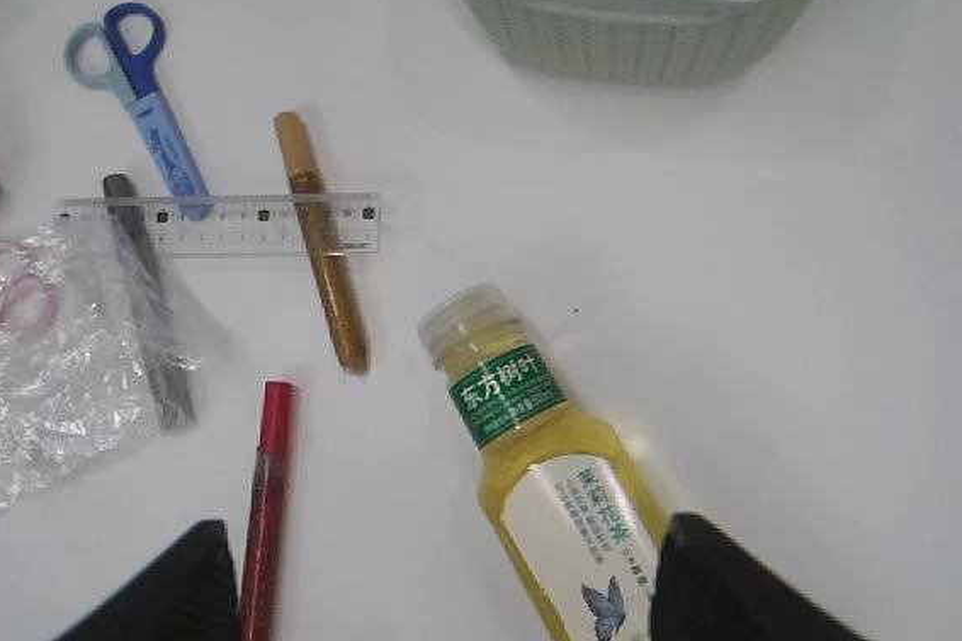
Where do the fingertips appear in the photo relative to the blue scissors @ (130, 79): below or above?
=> below
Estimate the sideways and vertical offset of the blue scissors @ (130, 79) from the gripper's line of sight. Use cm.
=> 15.0 centimeters left; 2.9 centimeters up
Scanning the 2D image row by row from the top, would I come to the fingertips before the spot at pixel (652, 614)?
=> yes
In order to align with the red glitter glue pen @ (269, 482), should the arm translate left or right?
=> left
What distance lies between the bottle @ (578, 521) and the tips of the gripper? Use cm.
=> 18.6 centimeters
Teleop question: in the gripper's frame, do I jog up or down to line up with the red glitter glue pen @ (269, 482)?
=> down
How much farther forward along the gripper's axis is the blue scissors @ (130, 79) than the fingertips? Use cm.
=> 35.0 centimeters
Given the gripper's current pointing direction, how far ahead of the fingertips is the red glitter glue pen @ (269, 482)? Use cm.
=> 21.9 centimeters
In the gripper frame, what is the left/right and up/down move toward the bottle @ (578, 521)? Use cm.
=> 5.2 centimeters right; 10.1 centimeters down
